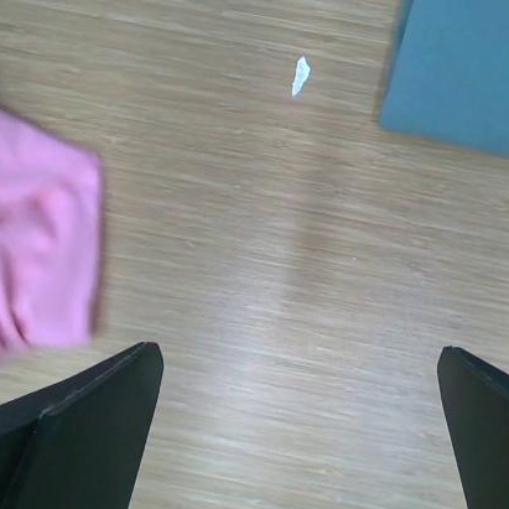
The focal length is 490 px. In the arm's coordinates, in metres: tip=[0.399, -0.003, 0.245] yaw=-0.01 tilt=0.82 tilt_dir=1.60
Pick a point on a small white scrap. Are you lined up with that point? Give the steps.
Small white scrap: pixel (301, 71)
Where the gripper would land, going straight down: (312, 304)
Gap right in the picture ≈ -0.011 m
Gap up in the picture ≈ 0.176 m
Picture right, in the arm's axes = (cos(yaw), sin(yaw)) = (cos(-0.01), sin(-0.01)) = (1.000, -0.010)
Picture up, in the arm's axes = (-sin(yaw), cos(yaw)) = (0.010, 1.000)
Move = gap right × picture right + gap up × picture up = -0.011 × (1.000, -0.010) + 0.176 × (0.010, 1.000) = (-0.009, 0.176) m
New position = tip + move = (0.399, -0.003) + (-0.009, 0.176) = (0.390, 0.173) m
Length of the move = √((-0.009)² + 0.176²) = 0.176 m
Lined up (within 0.02 m)? 0.176 ≥ 0.02, so no
